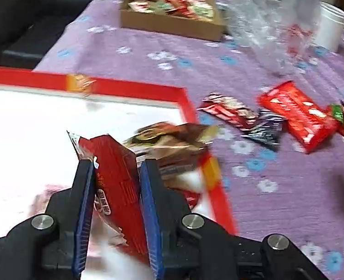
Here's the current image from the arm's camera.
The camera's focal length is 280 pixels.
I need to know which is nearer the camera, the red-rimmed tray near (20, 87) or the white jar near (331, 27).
red-rimmed tray
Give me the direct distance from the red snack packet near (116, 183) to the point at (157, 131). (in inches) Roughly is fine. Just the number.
5
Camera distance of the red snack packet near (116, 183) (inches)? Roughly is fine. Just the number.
4
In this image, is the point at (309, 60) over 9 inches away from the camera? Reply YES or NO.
YES
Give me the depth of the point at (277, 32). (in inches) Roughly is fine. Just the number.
20
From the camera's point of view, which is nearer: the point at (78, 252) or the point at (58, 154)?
point at (78, 252)
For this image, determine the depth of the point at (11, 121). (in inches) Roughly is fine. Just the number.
10
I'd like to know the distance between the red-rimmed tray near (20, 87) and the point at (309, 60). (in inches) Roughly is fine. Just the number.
21
